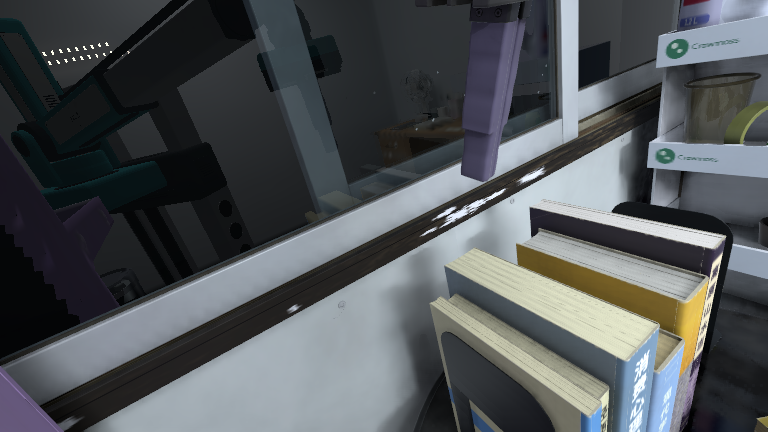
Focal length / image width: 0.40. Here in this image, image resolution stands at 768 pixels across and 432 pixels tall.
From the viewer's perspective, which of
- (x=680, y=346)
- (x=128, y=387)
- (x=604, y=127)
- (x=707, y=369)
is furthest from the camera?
(x=604, y=127)

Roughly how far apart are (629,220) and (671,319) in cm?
10.7

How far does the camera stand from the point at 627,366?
0.718 feet

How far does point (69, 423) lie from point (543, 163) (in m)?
0.683

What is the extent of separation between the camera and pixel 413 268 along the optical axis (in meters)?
0.470

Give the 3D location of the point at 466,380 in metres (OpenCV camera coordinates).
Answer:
(0.086, 0.172, 0.339)

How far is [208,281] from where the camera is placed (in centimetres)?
34.1

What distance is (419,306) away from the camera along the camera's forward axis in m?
0.494

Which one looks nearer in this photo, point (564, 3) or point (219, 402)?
point (219, 402)

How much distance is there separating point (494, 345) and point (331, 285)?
0.203 metres

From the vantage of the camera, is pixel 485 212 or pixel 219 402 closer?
pixel 219 402

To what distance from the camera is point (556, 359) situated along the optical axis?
0.865ft

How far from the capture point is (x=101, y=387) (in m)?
0.299

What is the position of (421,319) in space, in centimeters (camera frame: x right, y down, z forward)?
(5.8, 16.0, 50.2)

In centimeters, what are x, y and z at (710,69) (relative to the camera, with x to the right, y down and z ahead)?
(65.1, -29.2, 64.7)

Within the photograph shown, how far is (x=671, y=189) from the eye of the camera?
2.450 feet

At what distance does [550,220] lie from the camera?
404 mm

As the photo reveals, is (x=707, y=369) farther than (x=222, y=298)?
Yes

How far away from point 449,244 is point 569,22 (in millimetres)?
422

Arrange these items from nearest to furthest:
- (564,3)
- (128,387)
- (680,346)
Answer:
(680,346) → (128,387) → (564,3)

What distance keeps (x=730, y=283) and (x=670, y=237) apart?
0.719 meters

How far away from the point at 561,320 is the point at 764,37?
0.569 m

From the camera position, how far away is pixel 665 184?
2.371 feet
